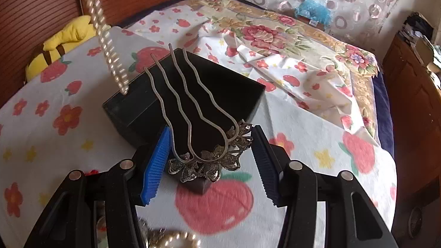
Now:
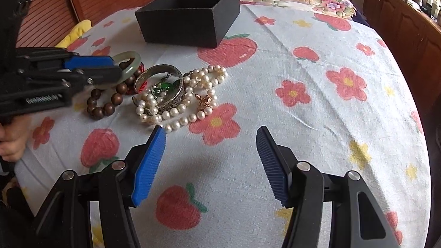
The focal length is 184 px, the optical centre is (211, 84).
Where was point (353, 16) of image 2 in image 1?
[373, 77]
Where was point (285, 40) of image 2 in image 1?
hidden
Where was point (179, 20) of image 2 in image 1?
hidden
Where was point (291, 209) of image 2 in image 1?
on the gripper
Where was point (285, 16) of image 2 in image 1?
[308, 138]
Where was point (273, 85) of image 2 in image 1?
out of view
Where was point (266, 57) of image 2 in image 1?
[255, 228]
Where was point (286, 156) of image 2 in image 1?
on the gripper
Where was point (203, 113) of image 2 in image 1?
out of view
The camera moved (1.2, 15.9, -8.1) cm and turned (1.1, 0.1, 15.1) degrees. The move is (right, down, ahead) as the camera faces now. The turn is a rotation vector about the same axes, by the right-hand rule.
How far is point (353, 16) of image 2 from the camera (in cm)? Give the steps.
Same point in image 1: (373, 77)
Lens distortion: too large to triangulate
Depth ≈ 85.6 cm
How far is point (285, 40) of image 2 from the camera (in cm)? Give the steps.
Same point in image 1: hidden, so can't triangulate
Depth ≈ 23.5 cm
